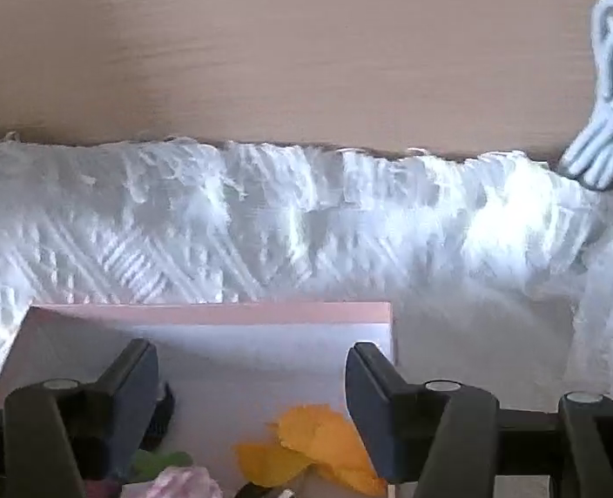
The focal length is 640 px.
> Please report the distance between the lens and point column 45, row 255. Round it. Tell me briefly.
Roughly 15 in from the viewpoint.
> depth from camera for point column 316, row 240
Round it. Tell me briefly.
Maybe 16 in.
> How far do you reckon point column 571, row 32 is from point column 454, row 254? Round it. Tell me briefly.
Around 6 in.
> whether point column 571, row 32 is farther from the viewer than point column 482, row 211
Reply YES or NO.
NO.
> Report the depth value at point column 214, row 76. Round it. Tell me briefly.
15 in.
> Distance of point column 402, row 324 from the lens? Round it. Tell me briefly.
15 in or so.
